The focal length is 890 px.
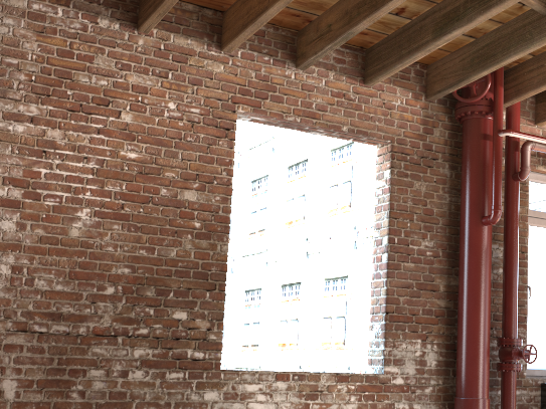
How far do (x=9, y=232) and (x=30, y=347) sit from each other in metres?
0.70

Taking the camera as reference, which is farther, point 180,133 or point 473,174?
point 473,174

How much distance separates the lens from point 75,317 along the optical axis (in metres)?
5.71

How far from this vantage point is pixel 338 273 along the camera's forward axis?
29.2m

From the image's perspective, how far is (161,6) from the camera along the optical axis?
5760 millimetres

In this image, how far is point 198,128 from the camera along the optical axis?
20.5 feet

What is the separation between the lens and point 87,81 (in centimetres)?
596

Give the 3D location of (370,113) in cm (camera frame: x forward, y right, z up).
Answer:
(686, 75, 71)

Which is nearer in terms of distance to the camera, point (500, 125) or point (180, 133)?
point (180, 133)

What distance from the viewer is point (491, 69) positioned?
644cm

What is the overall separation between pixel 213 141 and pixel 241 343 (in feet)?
98.3

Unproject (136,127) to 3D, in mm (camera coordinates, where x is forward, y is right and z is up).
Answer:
(6056, -883, 505)

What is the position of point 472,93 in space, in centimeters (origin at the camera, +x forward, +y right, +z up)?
(690, 156, 88)

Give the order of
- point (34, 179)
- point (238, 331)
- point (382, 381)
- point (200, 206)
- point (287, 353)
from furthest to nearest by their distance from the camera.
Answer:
point (238, 331) > point (287, 353) > point (382, 381) > point (200, 206) > point (34, 179)

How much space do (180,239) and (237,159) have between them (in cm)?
3253

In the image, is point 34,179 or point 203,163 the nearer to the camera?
point 34,179

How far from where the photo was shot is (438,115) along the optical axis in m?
7.14

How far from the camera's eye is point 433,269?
6909mm

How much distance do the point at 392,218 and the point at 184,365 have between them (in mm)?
1964

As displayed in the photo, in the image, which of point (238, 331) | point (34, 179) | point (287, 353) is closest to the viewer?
point (34, 179)

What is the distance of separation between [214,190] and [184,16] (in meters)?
1.22

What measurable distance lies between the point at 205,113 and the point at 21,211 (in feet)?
4.53

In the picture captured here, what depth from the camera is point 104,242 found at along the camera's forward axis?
19.2ft
